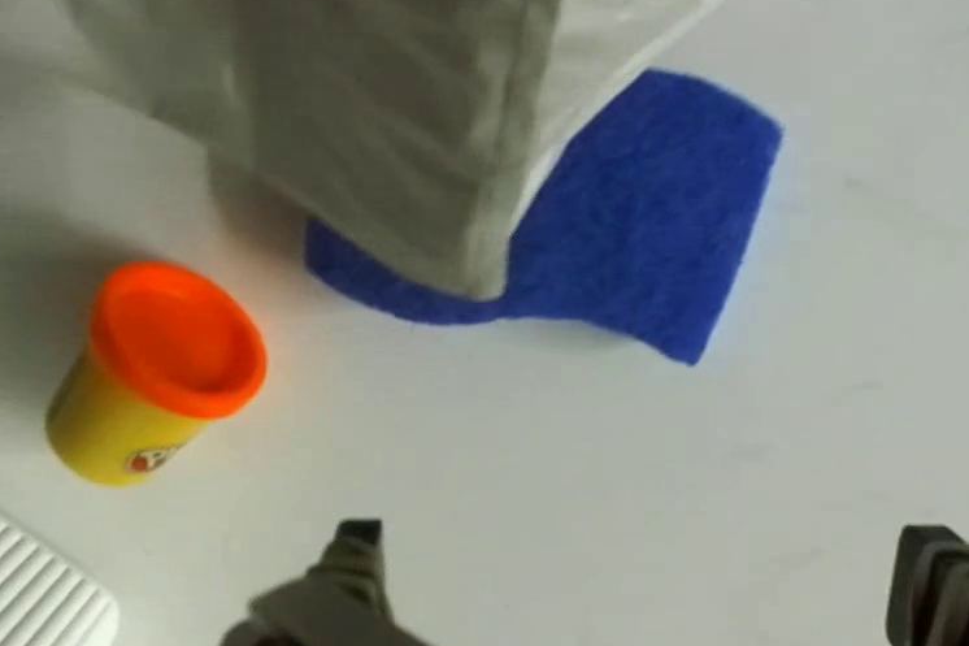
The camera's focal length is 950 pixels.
**If the robot visits the orange lid first and then the blue sponge, which way does it travel between them, right or left?**
right

**To make the blue sponge's bounding box enclose the orange lid as well, do you extend it on the left or right side?**
left

**A graduated filter darkens the photo progressively toward its bottom edge. Which of the orange lid or the blue sponge gets darkened more?**
the orange lid

**Which of the blue sponge or the orange lid sits with a smaller gap to the image's upper border?**
the blue sponge

